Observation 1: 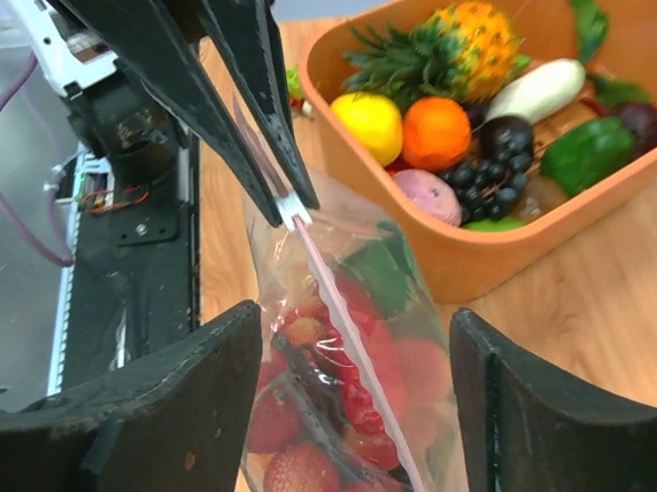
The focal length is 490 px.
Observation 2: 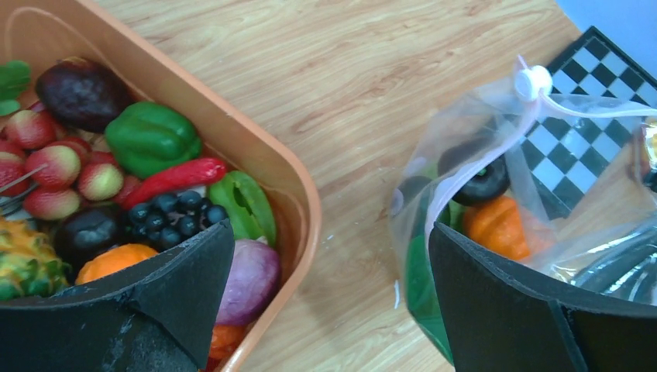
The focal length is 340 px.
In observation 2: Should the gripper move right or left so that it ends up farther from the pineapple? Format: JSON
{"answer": "right"}
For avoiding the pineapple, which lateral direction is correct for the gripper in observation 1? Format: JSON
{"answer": "left"}
